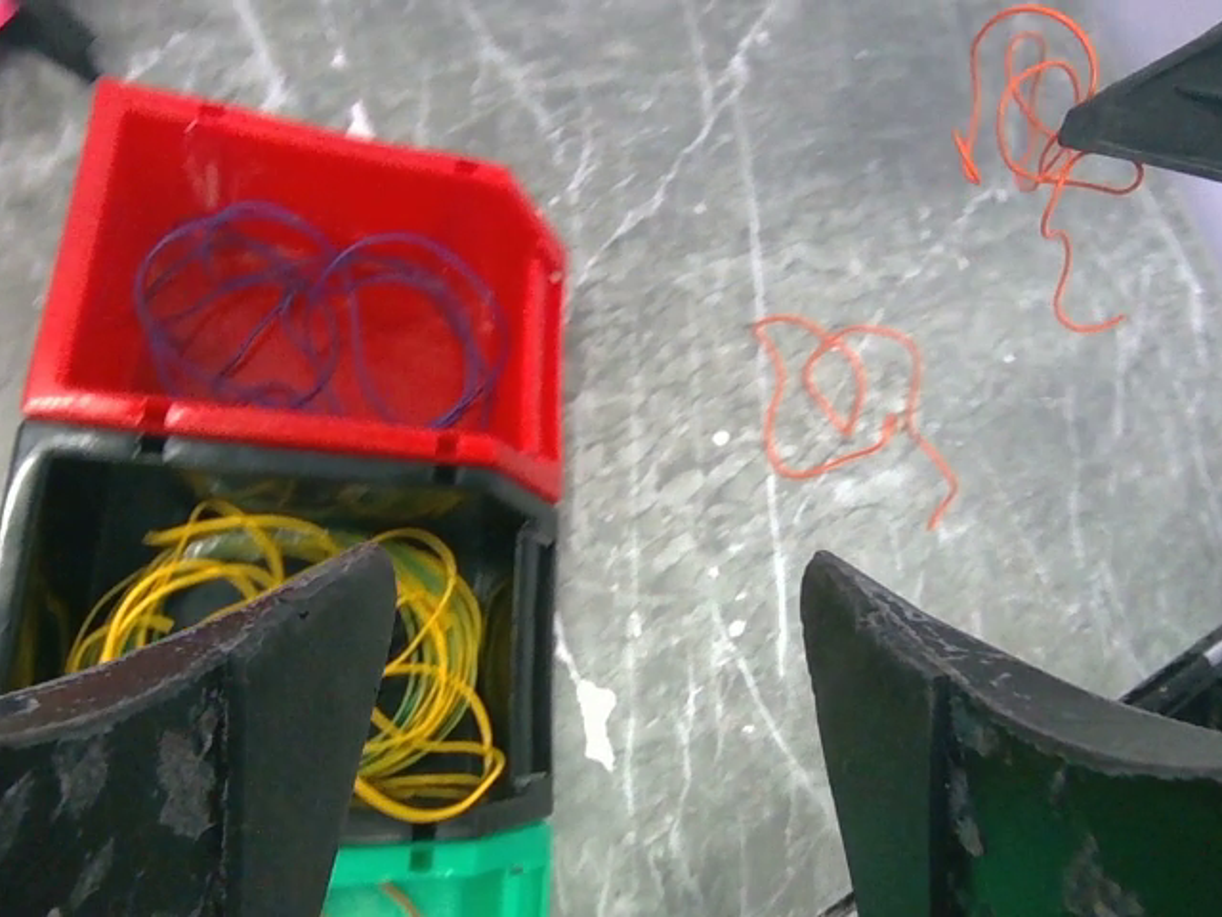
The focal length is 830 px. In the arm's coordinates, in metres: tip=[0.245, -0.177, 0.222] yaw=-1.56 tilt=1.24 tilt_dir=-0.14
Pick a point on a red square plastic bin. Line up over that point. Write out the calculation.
Red square plastic bin: at (188, 157)
Going straight down, the gripper lands at: (415, 655)
Error right in the picture: about -0.103 m
Error up in the picture: about 0.164 m
Picture right, in the arm's axes = (cos(yaw), sin(yaw)) = (cos(-1.56), sin(-1.56)) = (0.011, -1.000)
Picture up, in the arm's axes = (-sin(yaw), cos(yaw)) = (1.000, 0.011)
Move = error right * picture right + error up * picture up = -0.103 * (0.011, -1.000) + 0.164 * (1.000, 0.011) = (0.163, 0.105) m
New position = tip + move = (0.245, -0.177) + (0.163, 0.105) = (0.408, -0.072) m
Distance to move = sqrt(0.163^2 + 0.105^2) = 0.194 m
Lined up before moving (within 0.02 m)? 0.194 >= 0.02, so no
